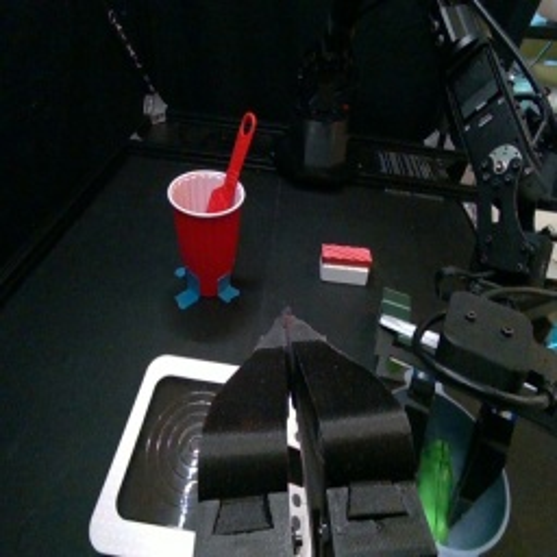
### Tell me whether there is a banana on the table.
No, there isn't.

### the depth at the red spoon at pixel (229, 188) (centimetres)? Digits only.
47.0

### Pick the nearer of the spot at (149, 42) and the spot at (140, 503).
spot at (140, 503)

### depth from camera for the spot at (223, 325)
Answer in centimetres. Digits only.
46.6

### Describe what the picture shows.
A black gripper points over a dark work surface holding a red cup with a red utensil in it and blue supports at its base, a red and white block, a white-framed square object with dark rings, and a grey container with something green inside, with robot arm parts nearby.

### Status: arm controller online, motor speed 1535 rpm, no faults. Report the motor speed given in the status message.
The motor speed is 1535 rpm.

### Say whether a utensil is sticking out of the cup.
Yes, it is.

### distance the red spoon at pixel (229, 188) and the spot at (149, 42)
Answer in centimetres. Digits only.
62.0

